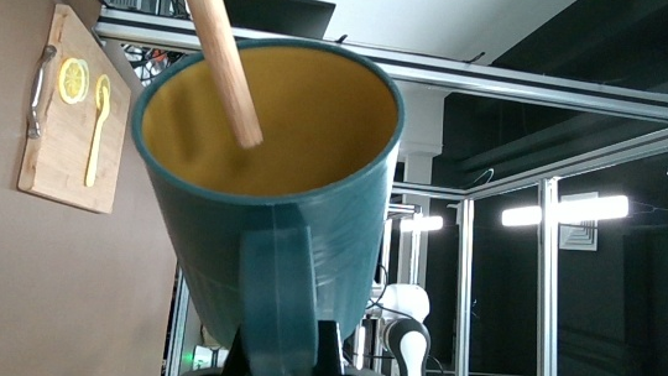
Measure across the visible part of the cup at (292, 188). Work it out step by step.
Actual span ≈ 11.0 cm
Opposite edges: (240, 43), (345, 332)
Apparent span = √((345 − 240)² + (332 − 43)²) = 307 px
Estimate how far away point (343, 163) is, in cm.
18.7
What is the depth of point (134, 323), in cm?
124.4
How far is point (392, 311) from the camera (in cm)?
114.2
